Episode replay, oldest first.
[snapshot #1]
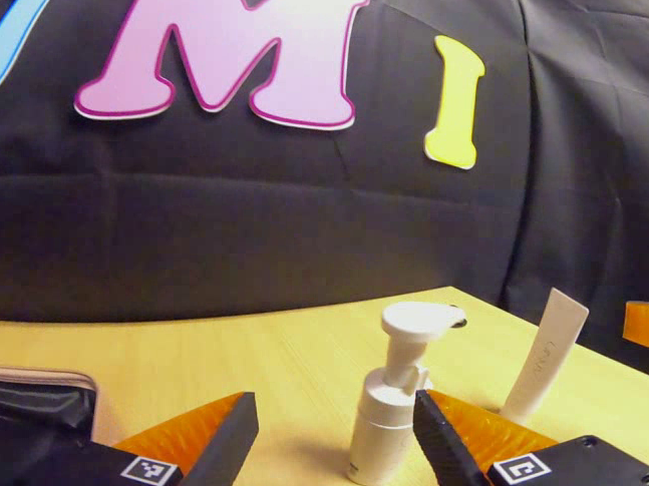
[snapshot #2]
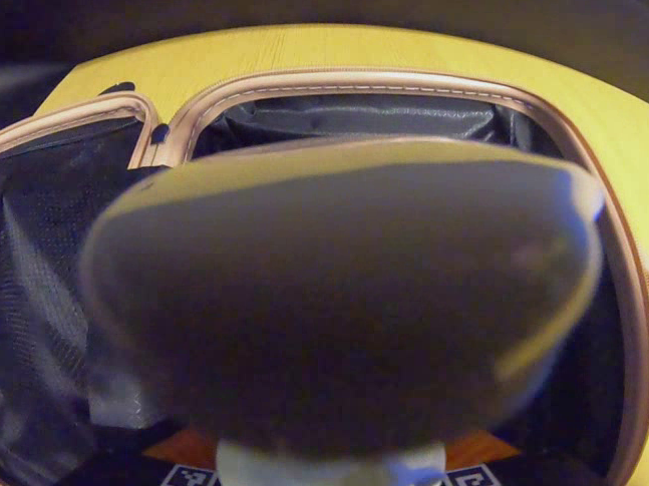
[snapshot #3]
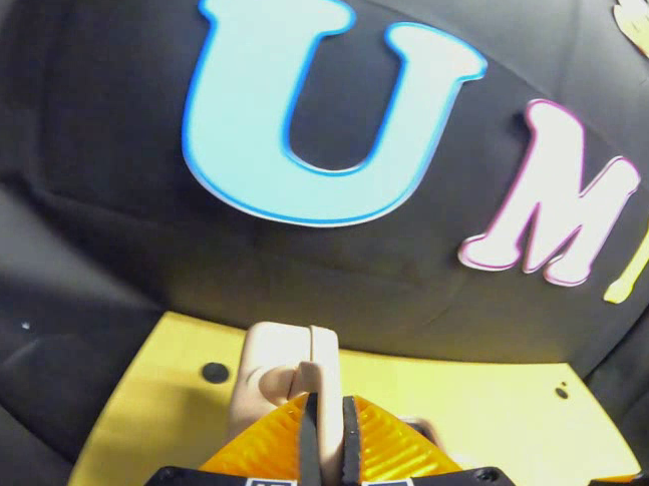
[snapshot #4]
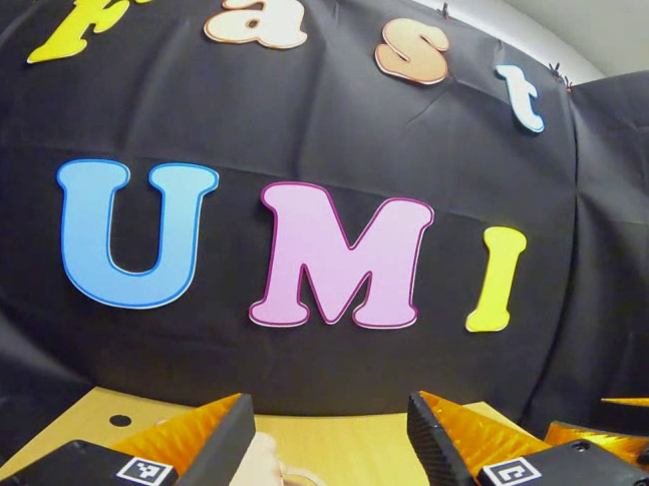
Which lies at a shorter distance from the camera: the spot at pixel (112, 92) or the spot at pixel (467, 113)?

the spot at pixel (112, 92)

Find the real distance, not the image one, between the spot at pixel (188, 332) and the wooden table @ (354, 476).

approximately 0.482 metres

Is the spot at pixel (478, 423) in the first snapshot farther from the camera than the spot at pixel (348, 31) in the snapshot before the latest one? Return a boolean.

false

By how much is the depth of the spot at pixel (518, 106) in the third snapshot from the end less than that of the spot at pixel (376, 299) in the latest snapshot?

0.485 metres

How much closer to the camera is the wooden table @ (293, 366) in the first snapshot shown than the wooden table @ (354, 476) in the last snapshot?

0.104 metres

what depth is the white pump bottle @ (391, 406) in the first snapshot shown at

approximately 0.163 metres

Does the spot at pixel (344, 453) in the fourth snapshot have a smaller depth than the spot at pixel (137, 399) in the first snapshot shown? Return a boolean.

false

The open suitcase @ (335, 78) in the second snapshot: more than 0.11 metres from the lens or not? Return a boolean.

true

